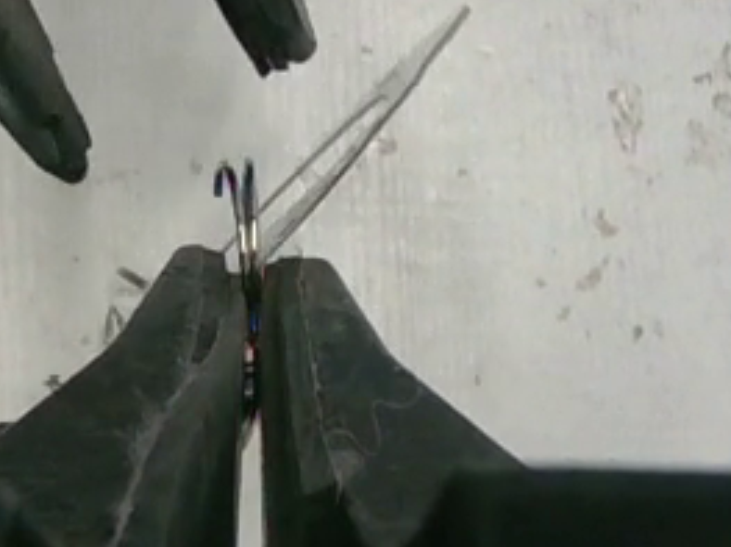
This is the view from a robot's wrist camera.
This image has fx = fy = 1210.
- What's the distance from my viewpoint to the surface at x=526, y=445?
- About 14.1 inches.
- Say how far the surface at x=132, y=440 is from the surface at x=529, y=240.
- About 11.2 inches.
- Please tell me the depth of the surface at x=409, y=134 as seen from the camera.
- About 14.2 inches.
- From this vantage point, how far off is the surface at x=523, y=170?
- About 14.4 inches.
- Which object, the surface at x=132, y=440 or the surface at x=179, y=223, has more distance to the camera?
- The surface at x=179, y=223.
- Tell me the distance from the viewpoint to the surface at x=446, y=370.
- About 14.0 inches.
